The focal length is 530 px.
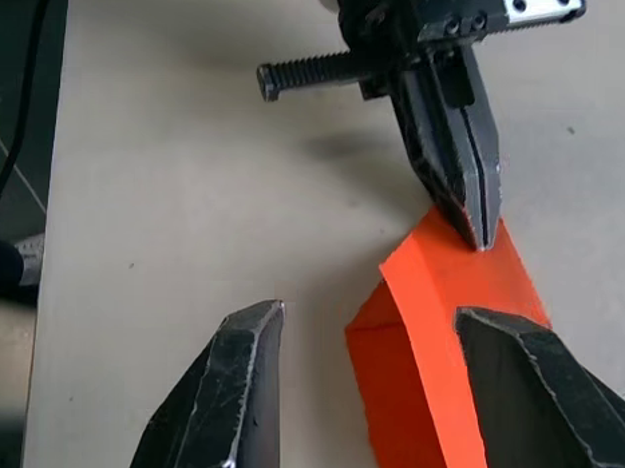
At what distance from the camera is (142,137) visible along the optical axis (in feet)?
0.693

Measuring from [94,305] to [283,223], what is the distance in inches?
2.67

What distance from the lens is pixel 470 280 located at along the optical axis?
172mm

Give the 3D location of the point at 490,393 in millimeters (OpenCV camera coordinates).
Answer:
(28, 25, 81)

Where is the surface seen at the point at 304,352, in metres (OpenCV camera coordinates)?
(-0.002, 0.037, 0.161)

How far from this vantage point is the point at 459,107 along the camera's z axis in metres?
0.184

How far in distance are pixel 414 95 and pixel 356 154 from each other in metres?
0.036

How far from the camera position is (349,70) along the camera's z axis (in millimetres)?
182

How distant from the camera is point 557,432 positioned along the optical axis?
0.062 m

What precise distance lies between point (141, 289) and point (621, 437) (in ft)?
0.480

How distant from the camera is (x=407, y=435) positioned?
14.3 cm

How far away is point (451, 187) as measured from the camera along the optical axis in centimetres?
18.3

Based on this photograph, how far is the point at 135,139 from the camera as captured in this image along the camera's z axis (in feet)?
0.690

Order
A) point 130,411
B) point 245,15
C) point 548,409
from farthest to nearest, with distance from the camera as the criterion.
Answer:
point 245,15, point 130,411, point 548,409

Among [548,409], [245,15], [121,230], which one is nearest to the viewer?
[548,409]

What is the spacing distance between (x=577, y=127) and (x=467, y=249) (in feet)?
0.300

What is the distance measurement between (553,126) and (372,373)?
5.55 inches

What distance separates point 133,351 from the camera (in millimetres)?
160

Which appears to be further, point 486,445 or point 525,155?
point 525,155

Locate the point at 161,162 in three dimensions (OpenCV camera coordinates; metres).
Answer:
(-0.058, -0.027, 0.204)

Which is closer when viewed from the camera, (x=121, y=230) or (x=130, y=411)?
(x=130, y=411)

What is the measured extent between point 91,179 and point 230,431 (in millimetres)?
160

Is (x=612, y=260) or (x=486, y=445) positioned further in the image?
(x=612, y=260)
